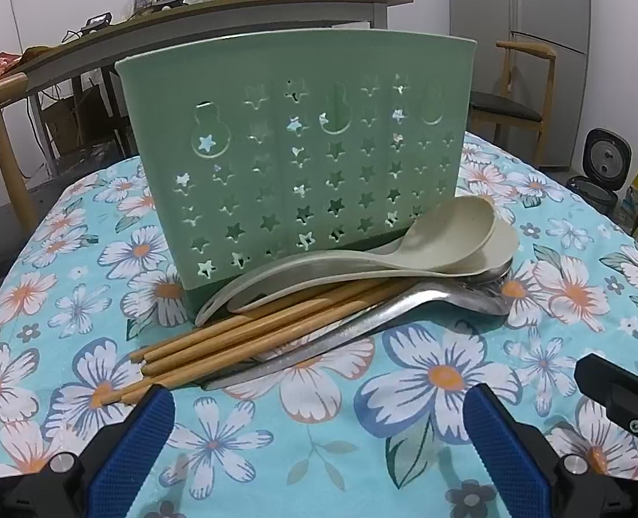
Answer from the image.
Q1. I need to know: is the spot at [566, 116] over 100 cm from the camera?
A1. yes

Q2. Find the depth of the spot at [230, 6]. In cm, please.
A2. approximately 51 cm

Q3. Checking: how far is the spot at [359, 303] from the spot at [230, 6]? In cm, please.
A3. approximately 62 cm

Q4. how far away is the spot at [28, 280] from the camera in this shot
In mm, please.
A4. approximately 218 mm

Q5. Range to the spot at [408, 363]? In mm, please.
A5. approximately 152 mm

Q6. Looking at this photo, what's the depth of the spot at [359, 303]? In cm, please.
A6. approximately 18 cm

